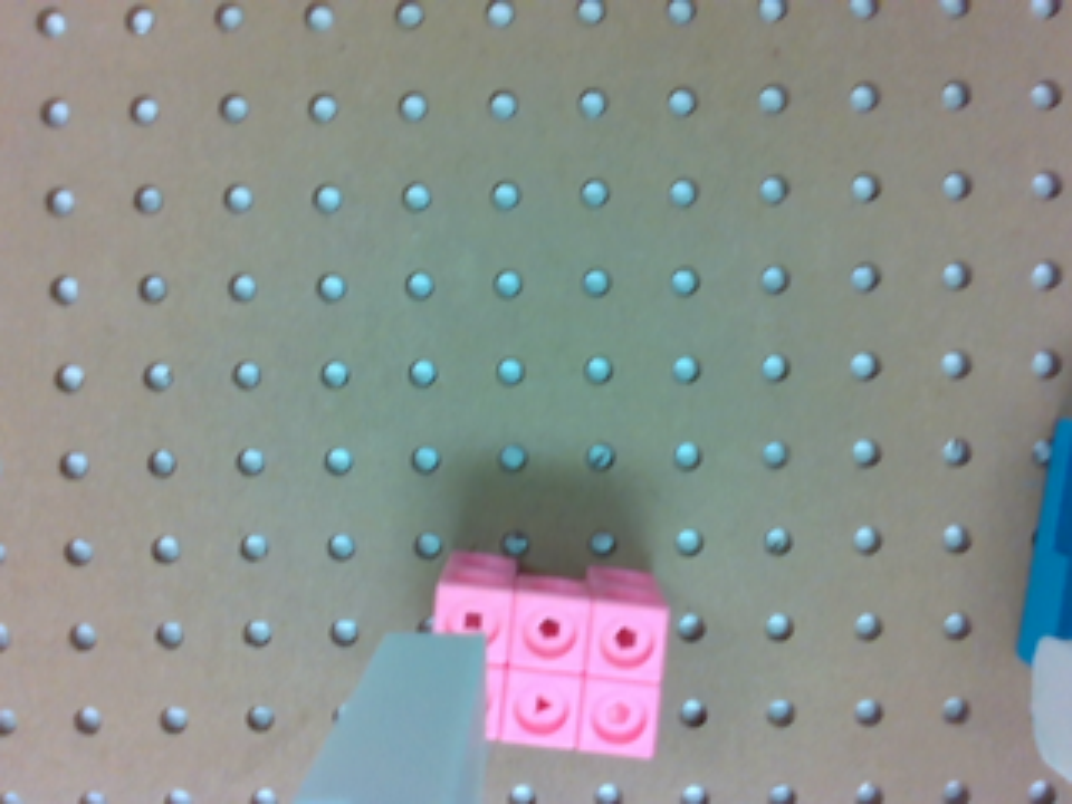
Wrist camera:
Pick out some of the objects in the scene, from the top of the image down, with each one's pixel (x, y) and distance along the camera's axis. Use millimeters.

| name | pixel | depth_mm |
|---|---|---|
| pink toy block | [474, 591] | 259 |
| pink toy block | [551, 614] | 260 |
| pink toy block | [631, 614] | 259 |
| pink toy block | [494, 678] | 260 |
| pink toy block | [537, 708] | 262 |
| pink toy block | [618, 718] | 262 |

